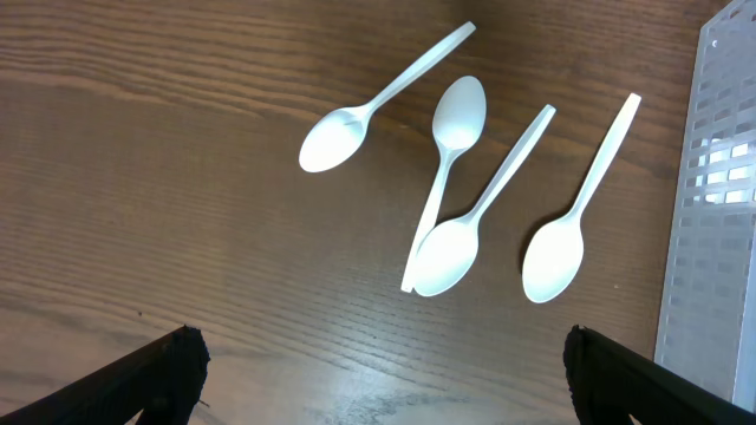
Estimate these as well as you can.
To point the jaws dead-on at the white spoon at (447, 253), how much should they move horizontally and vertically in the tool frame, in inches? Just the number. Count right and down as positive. +1.9, +3.0
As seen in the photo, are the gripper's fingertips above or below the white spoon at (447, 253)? below
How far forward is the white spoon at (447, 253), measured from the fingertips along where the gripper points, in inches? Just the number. 6.5
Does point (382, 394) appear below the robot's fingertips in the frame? yes
